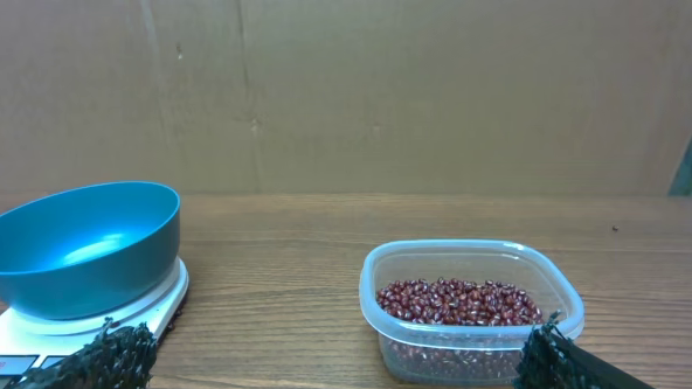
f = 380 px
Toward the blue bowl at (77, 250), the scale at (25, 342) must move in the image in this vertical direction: up.
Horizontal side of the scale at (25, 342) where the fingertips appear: right
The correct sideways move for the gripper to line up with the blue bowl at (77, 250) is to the left.
